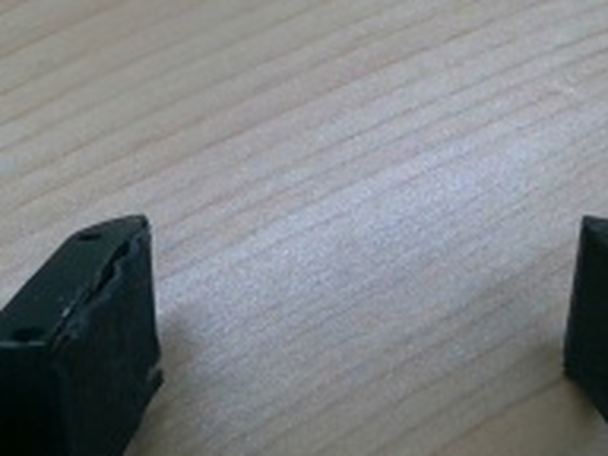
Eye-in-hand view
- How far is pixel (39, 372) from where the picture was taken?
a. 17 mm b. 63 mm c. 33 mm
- b
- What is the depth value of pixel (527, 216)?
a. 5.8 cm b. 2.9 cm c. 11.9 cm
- c
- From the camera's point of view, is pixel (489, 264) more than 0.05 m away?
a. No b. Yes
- b
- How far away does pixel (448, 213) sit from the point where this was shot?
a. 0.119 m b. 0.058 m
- a
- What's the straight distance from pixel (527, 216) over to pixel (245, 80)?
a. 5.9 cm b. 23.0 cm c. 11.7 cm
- a
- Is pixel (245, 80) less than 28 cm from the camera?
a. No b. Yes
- b
